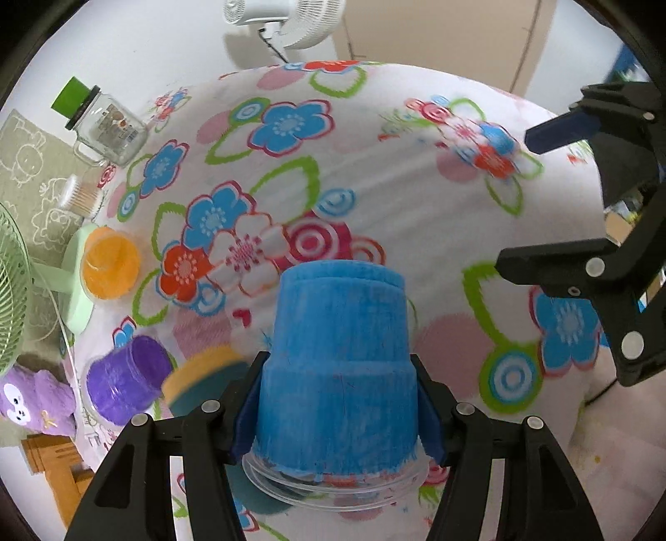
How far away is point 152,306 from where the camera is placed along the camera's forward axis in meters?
0.20

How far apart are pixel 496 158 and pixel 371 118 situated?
0.376ft

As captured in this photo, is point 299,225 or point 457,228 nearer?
point 457,228

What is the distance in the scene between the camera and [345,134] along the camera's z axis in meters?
0.19

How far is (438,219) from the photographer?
16.6cm

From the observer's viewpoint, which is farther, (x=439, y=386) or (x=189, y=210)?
(x=189, y=210)

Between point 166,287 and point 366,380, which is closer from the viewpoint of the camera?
point 366,380

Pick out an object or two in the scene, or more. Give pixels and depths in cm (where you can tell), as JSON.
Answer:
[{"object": "flowered tablecloth", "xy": [375, 187], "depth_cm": 17.8}, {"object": "green lid", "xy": [70, 97]}, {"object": "orange cup", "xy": [110, 262]}, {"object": "blue cup", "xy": [339, 358], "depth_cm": 7.4}, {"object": "purple cup", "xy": [127, 385], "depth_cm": 14.1}, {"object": "yellow-green sponge", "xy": [200, 383], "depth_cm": 12.5}]

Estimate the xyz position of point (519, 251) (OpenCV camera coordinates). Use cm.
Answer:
(7.1, -1.5, 7.9)

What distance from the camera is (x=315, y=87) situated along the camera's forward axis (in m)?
0.21

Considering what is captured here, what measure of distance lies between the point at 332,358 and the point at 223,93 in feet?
1.18

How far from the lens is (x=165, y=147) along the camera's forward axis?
24.3 cm

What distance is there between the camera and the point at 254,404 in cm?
7.9

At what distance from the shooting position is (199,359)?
0.433 feet

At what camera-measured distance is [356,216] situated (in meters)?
0.18

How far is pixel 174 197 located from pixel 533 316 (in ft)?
1.12

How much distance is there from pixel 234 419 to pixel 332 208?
0.505 feet

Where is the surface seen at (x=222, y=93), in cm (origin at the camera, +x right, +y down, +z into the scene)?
(-14.8, -26.0, 24.0)
